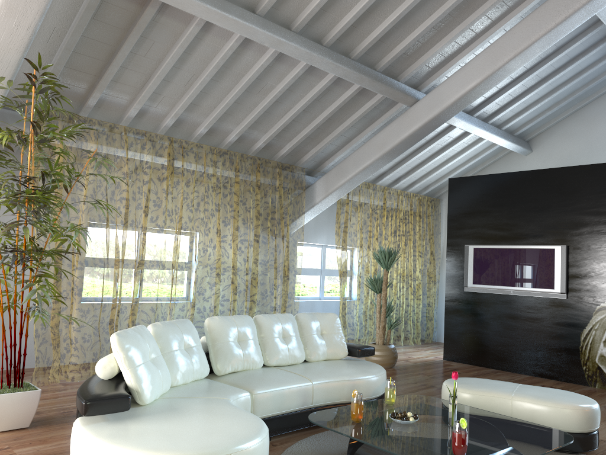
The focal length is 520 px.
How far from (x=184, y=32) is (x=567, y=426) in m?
4.38

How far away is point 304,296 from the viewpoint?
8.57m

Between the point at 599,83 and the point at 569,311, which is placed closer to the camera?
the point at 569,311

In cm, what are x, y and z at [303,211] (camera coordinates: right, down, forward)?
(1, -38, 1231)

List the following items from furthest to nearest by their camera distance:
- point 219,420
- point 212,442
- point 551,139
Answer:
point 551,139 → point 219,420 → point 212,442

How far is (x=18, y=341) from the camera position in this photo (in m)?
5.48

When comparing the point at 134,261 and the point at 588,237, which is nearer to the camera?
the point at 588,237

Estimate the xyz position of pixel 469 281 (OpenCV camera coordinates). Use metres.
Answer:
(2.29, 0.74, 7.20)

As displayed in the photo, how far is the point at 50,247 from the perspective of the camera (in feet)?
32.6

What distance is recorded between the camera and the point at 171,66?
16.2 ft

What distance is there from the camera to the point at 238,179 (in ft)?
53.0

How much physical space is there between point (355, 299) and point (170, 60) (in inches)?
344

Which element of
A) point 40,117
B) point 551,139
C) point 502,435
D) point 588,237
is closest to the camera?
point 502,435

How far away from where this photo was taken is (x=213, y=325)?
3935 millimetres

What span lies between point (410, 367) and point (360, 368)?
260cm

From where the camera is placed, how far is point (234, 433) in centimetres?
257

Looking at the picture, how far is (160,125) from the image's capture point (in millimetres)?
5758

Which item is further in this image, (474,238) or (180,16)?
(474,238)

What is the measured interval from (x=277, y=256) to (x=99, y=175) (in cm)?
806

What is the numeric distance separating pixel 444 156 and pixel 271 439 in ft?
19.4

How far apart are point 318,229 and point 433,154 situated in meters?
2.18

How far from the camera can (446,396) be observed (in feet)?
13.5

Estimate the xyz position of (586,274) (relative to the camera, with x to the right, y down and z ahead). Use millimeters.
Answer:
(3347, 548, 6191)
